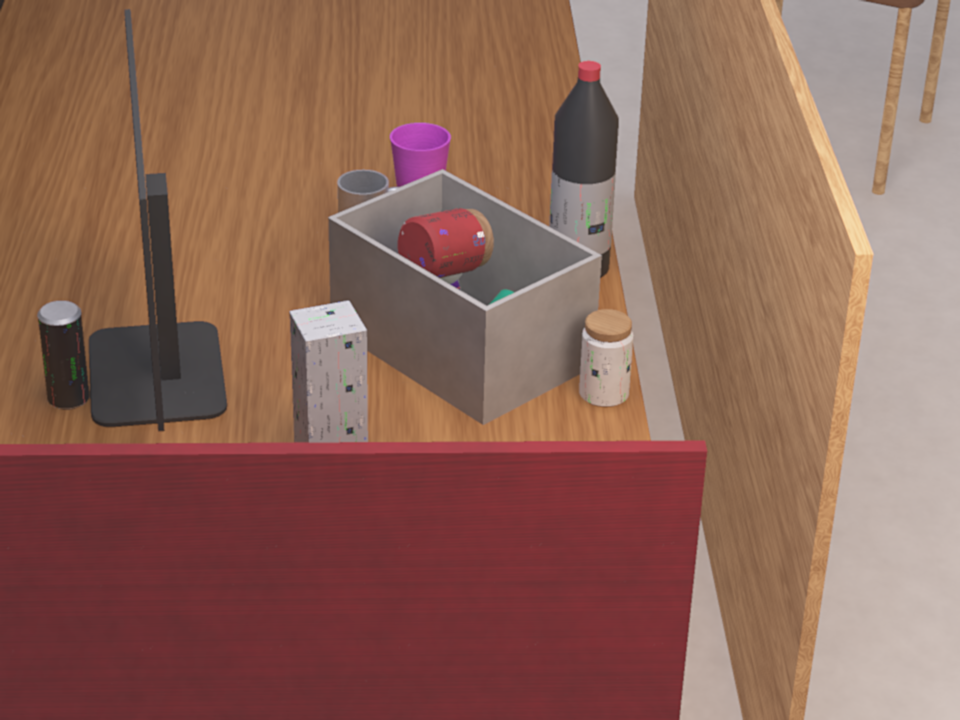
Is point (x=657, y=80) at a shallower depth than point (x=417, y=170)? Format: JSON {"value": false}
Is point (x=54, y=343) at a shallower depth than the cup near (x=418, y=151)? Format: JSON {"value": true}
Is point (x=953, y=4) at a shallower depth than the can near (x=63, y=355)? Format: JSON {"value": false}
